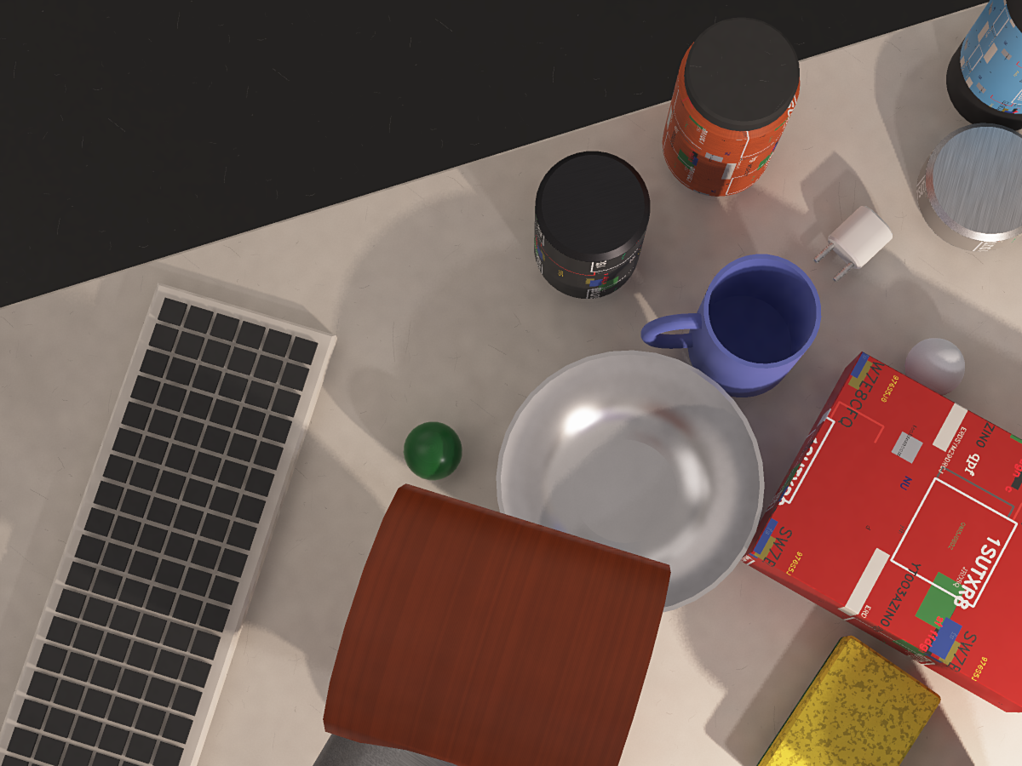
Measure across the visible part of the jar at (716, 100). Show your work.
Physical span ≈ 7.5 cm
Edge pixels: (676, 82), (783, 131)
Span in pixels = √((783 - 676)² + (131 - 82)²) = 118 px
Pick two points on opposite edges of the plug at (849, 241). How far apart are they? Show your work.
Physical span ≈ 3.1 cm
Edge pixels: (836, 228), (867, 261)
Span in pixels = √((867 - 836)² + (261 - 228)²) = 45 px
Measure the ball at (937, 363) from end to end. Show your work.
Physical span ≈ 3.8 cm
Edge pixels: (911, 349), (962, 377)
Span in pixels = √((962 - 911)² + (377 - 349)²) = 58 px
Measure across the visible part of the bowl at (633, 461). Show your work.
Physical span ≈ 17.3 cm
Edge pixels: (527, 396), (753, 535)
Span in pixels = √((753 - 527)² + (535 - 396)²) = 265 px
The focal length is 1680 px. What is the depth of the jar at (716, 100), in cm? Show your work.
Depth = focal length × physical span / span in pixels = 1680 × 7.5 / 118 = 106.8 cm
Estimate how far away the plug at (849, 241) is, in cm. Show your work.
Depth = focal length × physical span / span in pixels = 1680 × 3.1 / 45 = 115.7 cm
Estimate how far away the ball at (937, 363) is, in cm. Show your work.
Depth = focal length × physical span / span in pixels = 1680 × 3.8 / 58 = 110.1 cm
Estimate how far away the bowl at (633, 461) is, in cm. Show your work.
Depth = focal length × physical span / span in pixels = 1680 × 17.3 / 265 = 109.7 cm
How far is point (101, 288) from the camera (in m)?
1.179
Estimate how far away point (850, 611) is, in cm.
108.3
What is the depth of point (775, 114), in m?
1.045
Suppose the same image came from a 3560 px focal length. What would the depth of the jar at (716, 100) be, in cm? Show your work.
Depth = focal length × physical span / span in pixels = 3560 × 7.5 / 118 = 226.3 cm
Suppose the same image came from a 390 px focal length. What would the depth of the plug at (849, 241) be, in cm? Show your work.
Depth = focal length × physical span / span in pixels = 390 × 3.1 / 45 = 26.9 cm
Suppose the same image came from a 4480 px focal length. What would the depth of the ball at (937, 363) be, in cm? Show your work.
Depth = focal length × physical span / span in pixels = 4480 × 3.8 / 58 = 293.5 cm
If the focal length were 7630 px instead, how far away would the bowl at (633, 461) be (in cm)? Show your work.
Depth = focal length × physical span / span in pixels = 7630 × 17.3 / 265 = 498.1 cm
